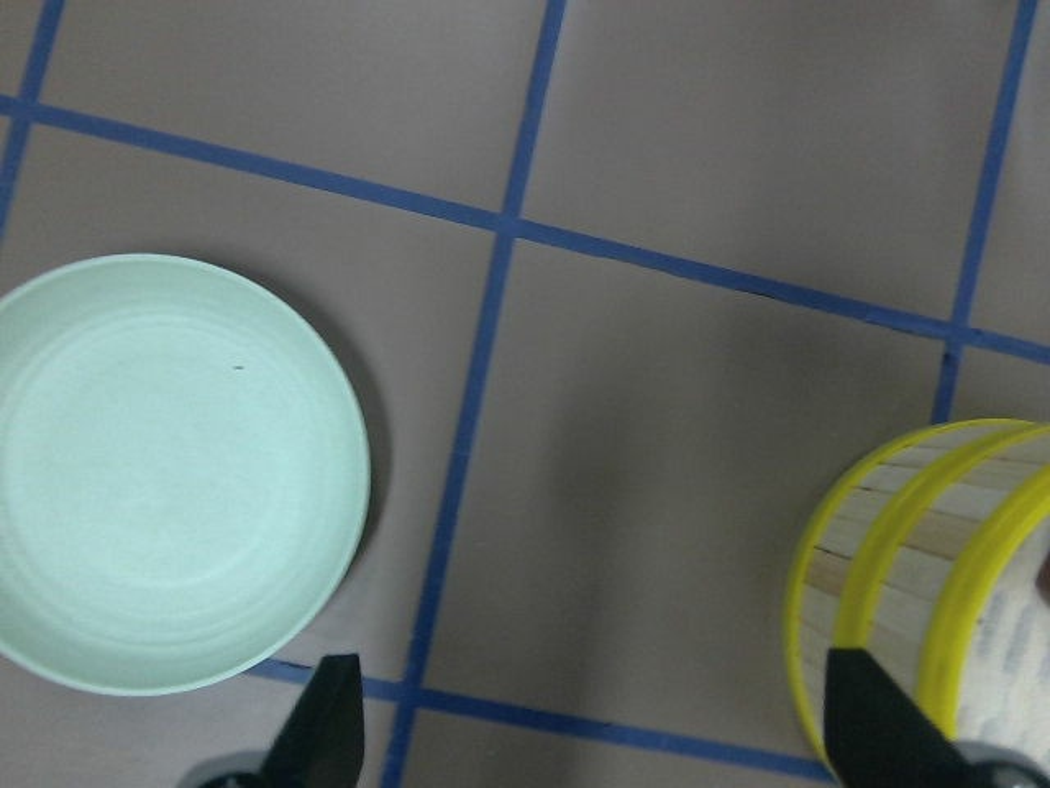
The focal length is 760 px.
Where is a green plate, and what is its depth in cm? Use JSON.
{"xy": [184, 444], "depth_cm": 38.2}
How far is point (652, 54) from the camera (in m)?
0.411
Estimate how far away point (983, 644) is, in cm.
29.1
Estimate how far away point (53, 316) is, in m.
0.363
